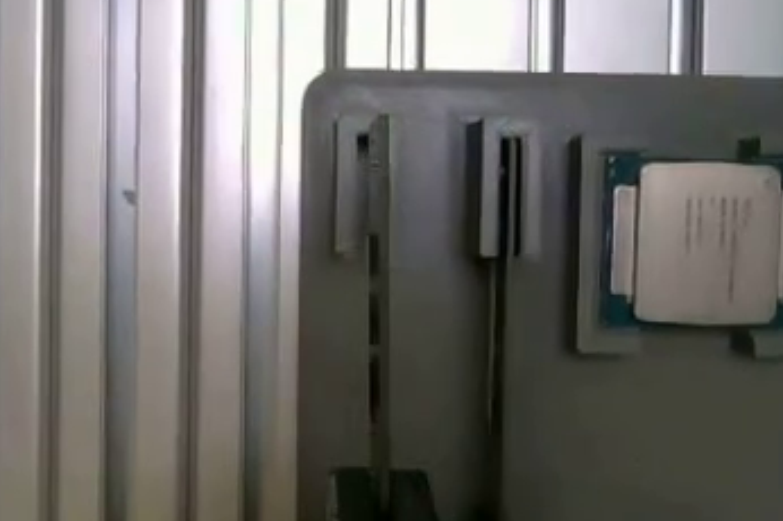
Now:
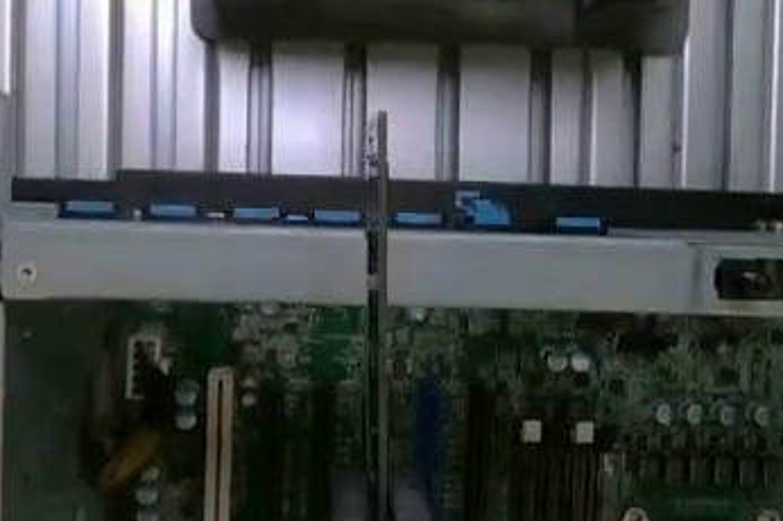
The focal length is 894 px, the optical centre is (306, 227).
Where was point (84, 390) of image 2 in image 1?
out of view
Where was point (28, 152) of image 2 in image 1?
out of view
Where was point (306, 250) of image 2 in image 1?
out of view
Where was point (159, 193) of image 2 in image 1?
out of view
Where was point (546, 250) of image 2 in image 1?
out of view
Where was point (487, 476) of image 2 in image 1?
out of view
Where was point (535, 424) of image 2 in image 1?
out of view
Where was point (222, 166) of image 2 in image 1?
out of view
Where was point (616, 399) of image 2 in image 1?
out of view
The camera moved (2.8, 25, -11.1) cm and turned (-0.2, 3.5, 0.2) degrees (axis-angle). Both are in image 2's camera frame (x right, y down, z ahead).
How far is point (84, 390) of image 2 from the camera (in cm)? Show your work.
Same point in image 1: out of view, so can't triangulate
Depth by eye: about 29.4 cm
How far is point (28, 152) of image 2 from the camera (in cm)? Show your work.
Same point in image 1: out of view, so can't triangulate
Depth by eye: about 36.2 cm
